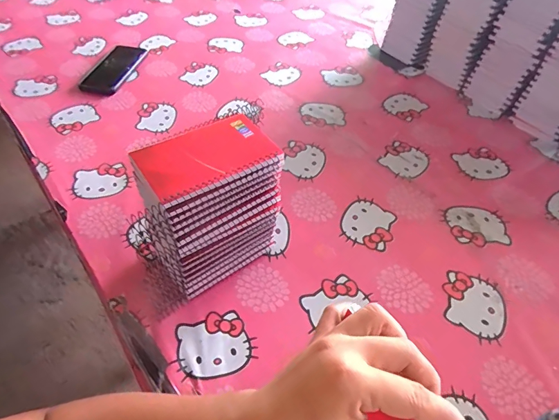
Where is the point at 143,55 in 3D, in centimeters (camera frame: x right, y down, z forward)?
(-28.9, -32.8, 82.6)

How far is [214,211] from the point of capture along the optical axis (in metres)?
0.393

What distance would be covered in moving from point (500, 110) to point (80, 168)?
0.742m

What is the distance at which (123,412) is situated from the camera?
11.19 inches

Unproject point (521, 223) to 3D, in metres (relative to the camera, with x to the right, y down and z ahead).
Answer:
(0.346, 0.019, 0.582)

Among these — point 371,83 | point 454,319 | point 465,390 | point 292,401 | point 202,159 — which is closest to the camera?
point 292,401

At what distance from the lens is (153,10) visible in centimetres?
101.0

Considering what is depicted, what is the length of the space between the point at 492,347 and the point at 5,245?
1.579 metres

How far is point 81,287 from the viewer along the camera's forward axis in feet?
4.652

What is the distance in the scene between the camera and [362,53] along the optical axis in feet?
2.926

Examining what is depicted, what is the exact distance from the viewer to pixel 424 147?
684mm

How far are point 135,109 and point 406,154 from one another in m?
0.483

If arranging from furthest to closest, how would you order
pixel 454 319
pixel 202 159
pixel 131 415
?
pixel 454 319 → pixel 202 159 → pixel 131 415

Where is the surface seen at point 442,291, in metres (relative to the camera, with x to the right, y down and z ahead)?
(0.202, 0.101, 0.500)

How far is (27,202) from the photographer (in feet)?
4.783

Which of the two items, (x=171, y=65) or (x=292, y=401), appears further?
(x=171, y=65)

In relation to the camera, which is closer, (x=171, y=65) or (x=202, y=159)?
(x=202, y=159)

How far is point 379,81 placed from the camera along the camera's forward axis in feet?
2.671

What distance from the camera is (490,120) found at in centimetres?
75.2

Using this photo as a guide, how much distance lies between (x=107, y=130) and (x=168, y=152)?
0.353 m

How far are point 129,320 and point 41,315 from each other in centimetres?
114.0

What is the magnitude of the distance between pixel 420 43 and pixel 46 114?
2.429 feet

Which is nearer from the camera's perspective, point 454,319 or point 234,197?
point 234,197
